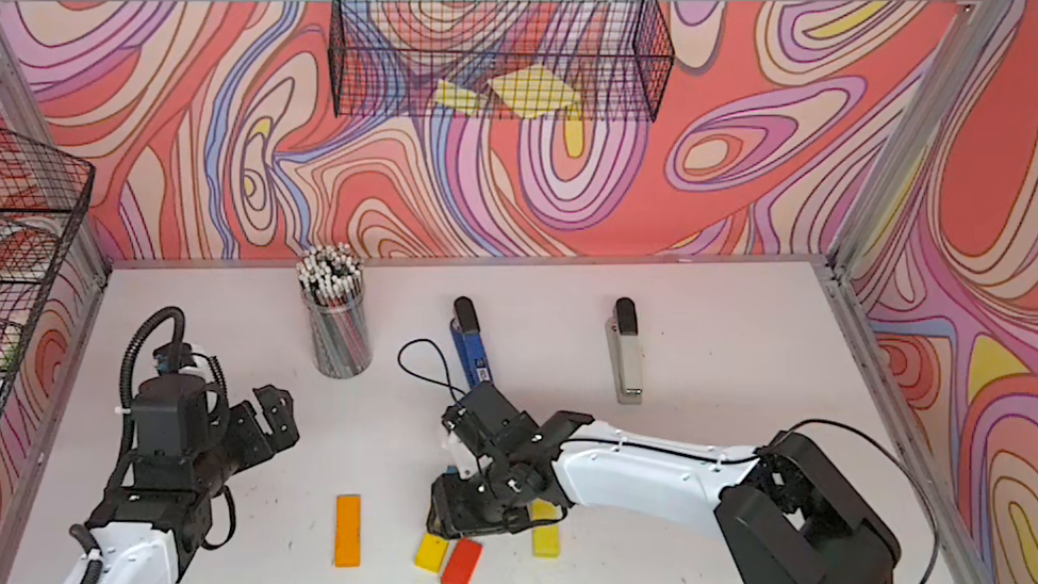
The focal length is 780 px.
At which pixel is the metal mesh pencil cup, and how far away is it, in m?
(332, 278), 0.956 m
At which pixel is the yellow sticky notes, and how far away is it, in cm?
(537, 93), 92.9 cm
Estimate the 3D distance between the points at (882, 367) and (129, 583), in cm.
108.0
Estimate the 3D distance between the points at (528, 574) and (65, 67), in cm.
86.0
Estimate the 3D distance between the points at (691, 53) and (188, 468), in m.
0.807
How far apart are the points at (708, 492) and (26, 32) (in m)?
0.952
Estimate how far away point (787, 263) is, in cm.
126.4
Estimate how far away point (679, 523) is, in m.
0.596
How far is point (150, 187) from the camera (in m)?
1.149
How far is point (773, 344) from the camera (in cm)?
112.4
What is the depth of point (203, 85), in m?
1.038
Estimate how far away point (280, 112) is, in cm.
107.4
